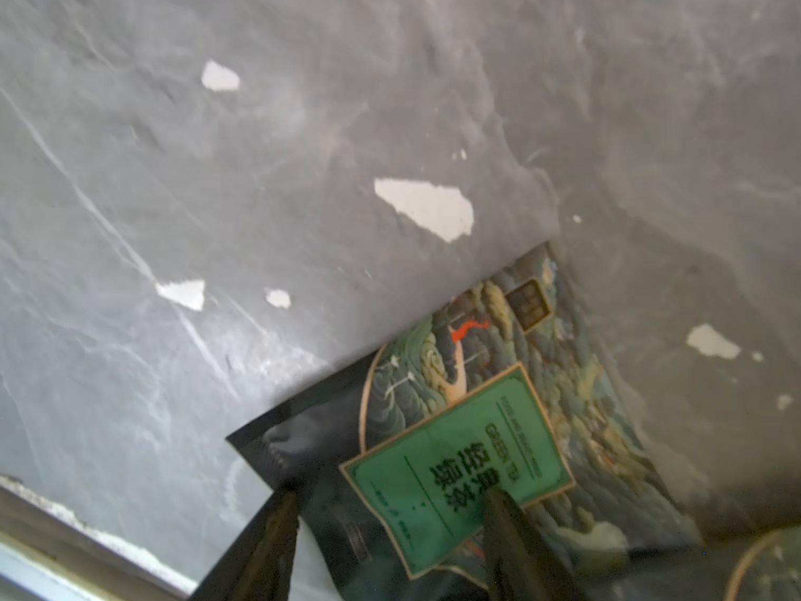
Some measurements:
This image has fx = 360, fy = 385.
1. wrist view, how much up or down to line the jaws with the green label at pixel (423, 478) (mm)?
up by 10 mm
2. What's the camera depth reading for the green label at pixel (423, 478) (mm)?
92 mm
